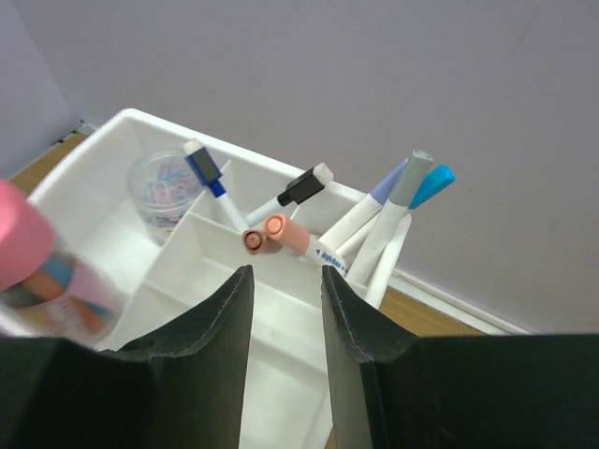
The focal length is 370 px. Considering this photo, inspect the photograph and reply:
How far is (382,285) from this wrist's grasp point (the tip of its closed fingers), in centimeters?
8.1

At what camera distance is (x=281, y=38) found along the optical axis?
13.99 inches

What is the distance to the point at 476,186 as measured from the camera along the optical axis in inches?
14.32

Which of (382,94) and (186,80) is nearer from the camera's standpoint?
(382,94)

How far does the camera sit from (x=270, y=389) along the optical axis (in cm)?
22.4

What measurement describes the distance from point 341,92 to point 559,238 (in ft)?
0.849

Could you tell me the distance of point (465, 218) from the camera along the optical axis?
0.399 meters

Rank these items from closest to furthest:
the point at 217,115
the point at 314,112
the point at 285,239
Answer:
the point at 285,239
the point at 314,112
the point at 217,115

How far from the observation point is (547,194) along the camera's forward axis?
332 mm

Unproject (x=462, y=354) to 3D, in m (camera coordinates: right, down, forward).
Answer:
(0.015, 0.012, 0.033)

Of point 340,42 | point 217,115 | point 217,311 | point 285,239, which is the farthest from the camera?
point 217,115

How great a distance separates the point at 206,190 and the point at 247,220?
0.034m

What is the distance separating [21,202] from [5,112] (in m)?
0.588

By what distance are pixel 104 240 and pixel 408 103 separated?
28.6 cm

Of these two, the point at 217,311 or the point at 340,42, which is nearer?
the point at 217,311

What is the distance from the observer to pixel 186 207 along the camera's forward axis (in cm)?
25.3

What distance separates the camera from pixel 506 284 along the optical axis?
438 millimetres

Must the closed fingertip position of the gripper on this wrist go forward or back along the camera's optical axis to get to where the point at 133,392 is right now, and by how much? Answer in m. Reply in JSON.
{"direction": "back", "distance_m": 0.100}

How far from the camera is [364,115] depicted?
371mm

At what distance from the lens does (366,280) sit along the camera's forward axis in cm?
22.2

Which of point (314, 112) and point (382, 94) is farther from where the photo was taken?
point (314, 112)

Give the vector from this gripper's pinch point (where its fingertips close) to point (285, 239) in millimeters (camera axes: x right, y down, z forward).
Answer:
(-2, -13, 33)

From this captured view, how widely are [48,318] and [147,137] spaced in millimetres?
149

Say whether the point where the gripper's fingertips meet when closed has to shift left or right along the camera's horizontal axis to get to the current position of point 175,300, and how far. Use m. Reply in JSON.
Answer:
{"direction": "left", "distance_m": 0.071}

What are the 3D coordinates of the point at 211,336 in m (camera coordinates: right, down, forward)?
(-0.020, 0.024, 0.081)

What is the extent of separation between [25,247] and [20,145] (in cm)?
61.8

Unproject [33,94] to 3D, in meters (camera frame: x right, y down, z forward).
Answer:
(-0.453, -0.223, 0.611)
